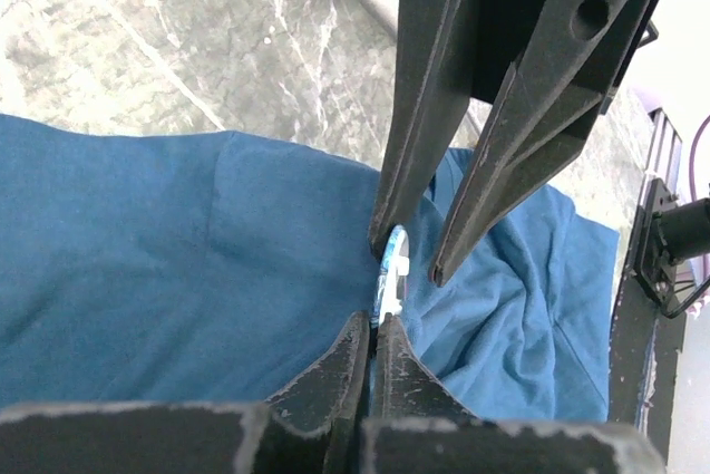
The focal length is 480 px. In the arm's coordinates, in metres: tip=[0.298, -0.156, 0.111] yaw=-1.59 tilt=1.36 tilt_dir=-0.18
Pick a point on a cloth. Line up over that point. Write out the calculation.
Cloth: at (152, 264)
Spot straight below the gripper: (256, 374)
Offset right in the picture ≈ -0.054 m
Offset up in the picture ≈ 0.040 m
Picture right, in the arm's axes = (cos(yaw), sin(yaw)) = (cos(-1.59), sin(-1.59)) = (-0.019, -1.000)
Picture up, in the arm's axes = (-sin(yaw), cos(yaw)) = (1.000, -0.019)
Move = offset right * picture right + offset up * picture up = -0.054 * (-0.019, -1.000) + 0.040 * (1.000, -0.019) = (0.041, 0.053) m
Goal = tip + move = (0.298, -0.156) + (0.041, 0.053) = (0.339, -0.103) m
Distance to move = sqrt(0.041^2 + 0.053^2) = 0.067 m
Lined up to begin with (within 0.02 m)? 0.067 >= 0.02, so no
